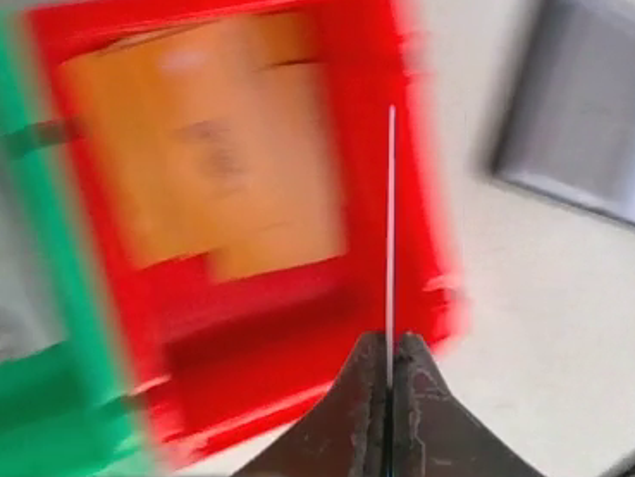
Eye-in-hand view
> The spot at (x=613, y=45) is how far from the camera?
14.6 inches
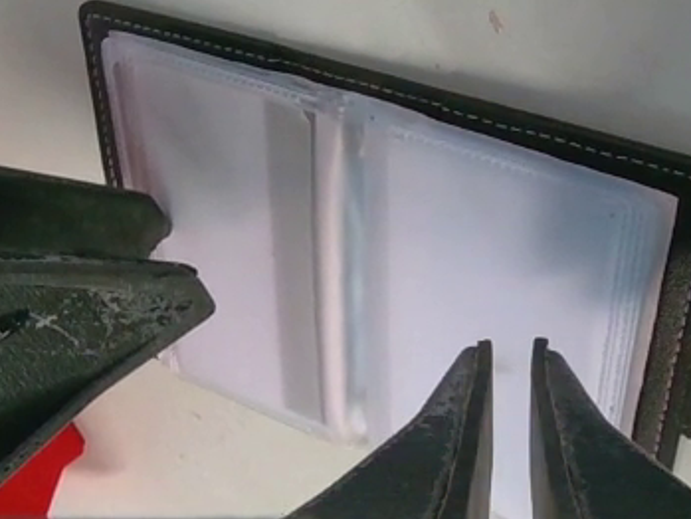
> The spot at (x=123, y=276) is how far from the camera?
7.1 inches
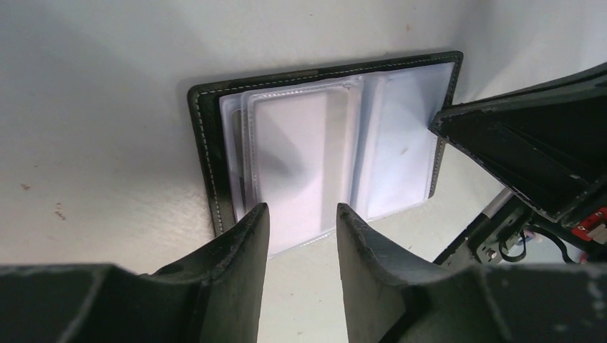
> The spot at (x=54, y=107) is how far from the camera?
4.1 inches
